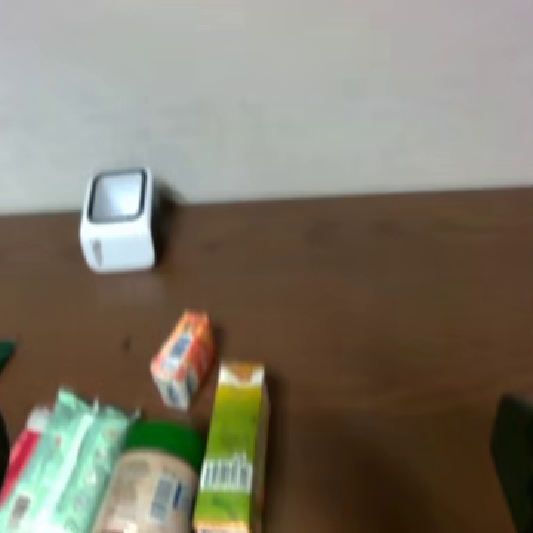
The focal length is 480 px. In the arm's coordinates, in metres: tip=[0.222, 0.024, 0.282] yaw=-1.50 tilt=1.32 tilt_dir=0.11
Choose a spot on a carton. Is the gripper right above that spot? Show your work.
Carton: at (231, 486)
Going straight down, the gripper lands: below the image
Gap right in the image ~ -0.039 m
Gap up in the image ~ 0.106 m
Image right, in the arm's axes = (cos(yaw), sin(yaw)) = (cos(-1.50), sin(-1.50)) = (0.071, -0.997)
Image up, in the arm's axes = (-sin(yaw), cos(yaw)) = (0.997, 0.071)
Move = gap right * image right + gap up * image up = -0.039 * (0.071, -0.997) + 0.106 * (0.997, 0.071) = (0.103, 0.046) m
Goal = tip + move = (0.222, 0.024) + (0.103, 0.046) = (0.325, 0.070) m
Length of the move = sqrt(0.103**2 + 0.046**2) = 0.113 m
Lined up (within 0.02 m)? 0.113 >= 0.02, so no
